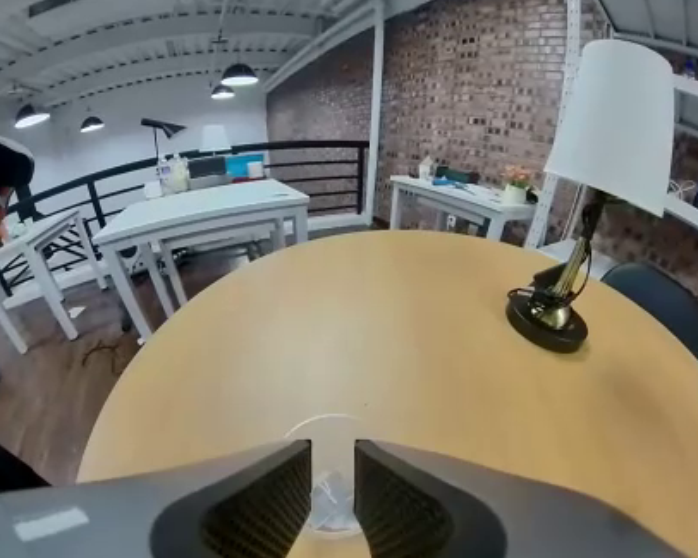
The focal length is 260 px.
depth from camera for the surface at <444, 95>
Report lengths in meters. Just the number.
2.09
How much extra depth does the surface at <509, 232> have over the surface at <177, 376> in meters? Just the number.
1.53
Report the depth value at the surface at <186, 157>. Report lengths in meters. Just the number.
2.02
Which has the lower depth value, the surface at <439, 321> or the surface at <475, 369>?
surface at <475, 369>
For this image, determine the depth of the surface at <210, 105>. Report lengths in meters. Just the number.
4.79
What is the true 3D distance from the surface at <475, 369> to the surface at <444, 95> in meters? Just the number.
2.64
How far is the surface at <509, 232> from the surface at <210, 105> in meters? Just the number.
6.16
